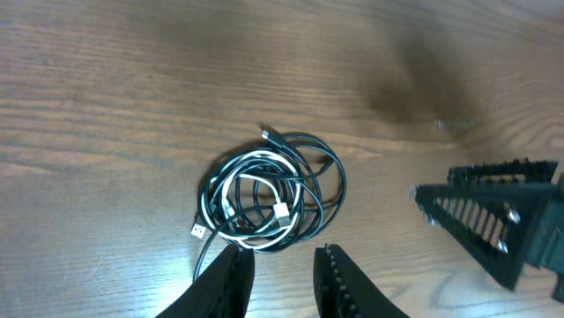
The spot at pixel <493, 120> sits 18.7 inches from the camera.
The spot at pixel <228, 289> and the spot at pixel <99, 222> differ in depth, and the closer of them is the spot at pixel <228, 289>.
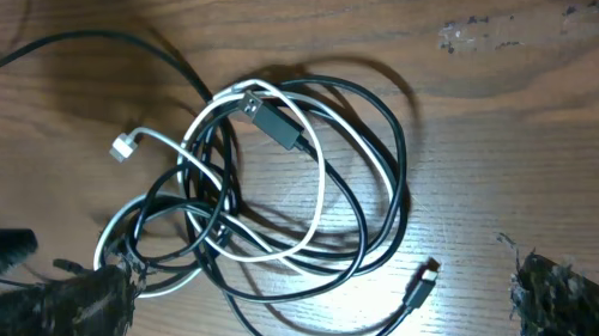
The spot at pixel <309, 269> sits 9.9 inches from the camera.
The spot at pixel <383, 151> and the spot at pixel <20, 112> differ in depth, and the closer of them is the spot at pixel <383, 151>.
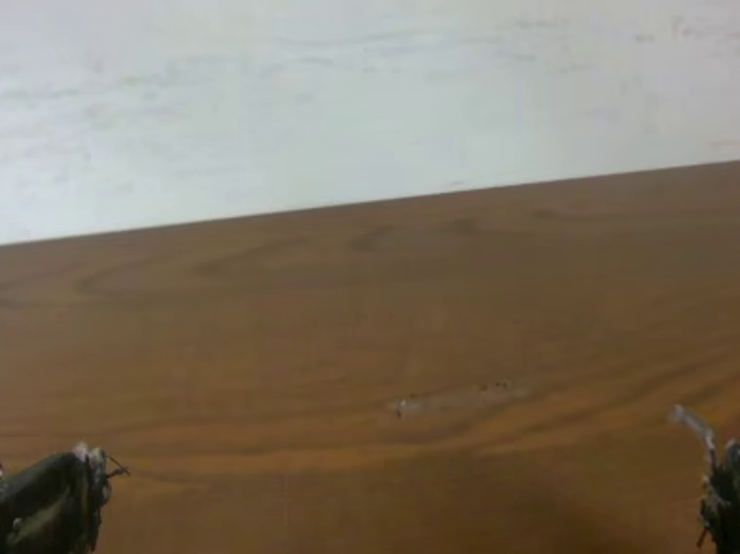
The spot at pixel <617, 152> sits 23.4 inches from the camera.
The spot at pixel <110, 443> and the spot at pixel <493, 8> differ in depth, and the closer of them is the spot at pixel <110, 443>.
